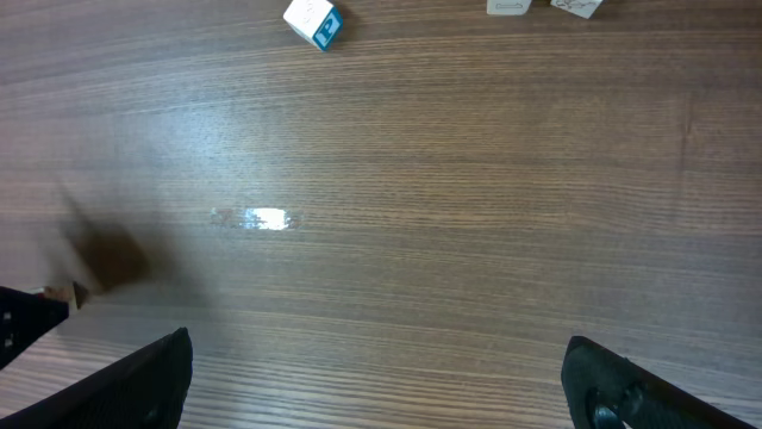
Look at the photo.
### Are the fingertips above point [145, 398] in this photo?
Yes.

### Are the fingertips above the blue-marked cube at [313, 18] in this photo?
No.

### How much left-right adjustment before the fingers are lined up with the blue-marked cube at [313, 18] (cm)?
Around 5.1 centimetres to the left.

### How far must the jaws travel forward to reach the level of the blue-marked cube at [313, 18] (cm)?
I'd say 26.1 centimetres.

